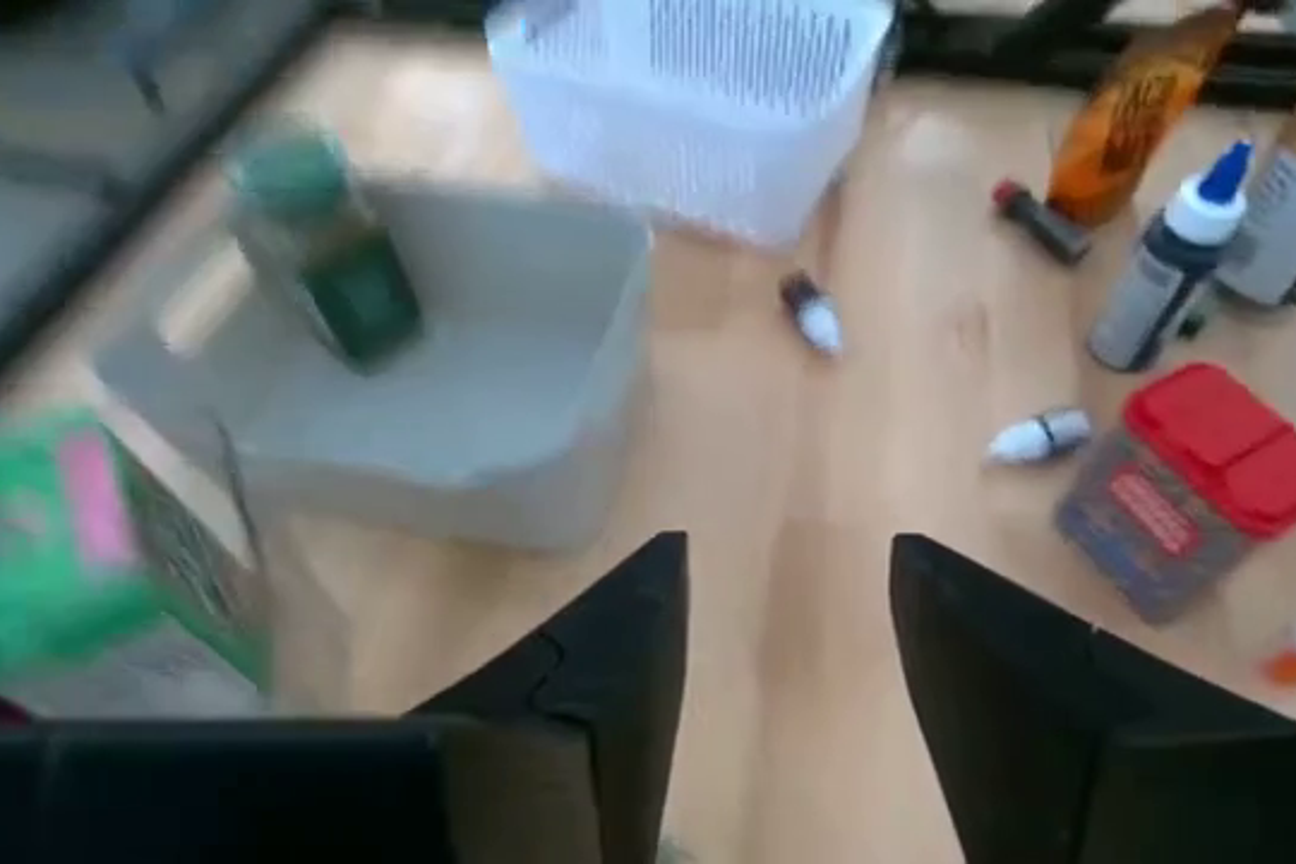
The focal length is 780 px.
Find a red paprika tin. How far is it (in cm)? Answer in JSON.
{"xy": [1206, 476], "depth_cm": 25.9}
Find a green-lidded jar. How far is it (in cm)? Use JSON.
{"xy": [315, 241], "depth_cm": 32.0}
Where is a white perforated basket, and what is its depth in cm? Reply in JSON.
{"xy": [694, 118], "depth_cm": 38.4}
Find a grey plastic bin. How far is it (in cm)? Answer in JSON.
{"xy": [464, 445], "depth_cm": 35.9}
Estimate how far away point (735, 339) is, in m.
0.40
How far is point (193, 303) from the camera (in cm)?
34.9
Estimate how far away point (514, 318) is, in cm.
39.6
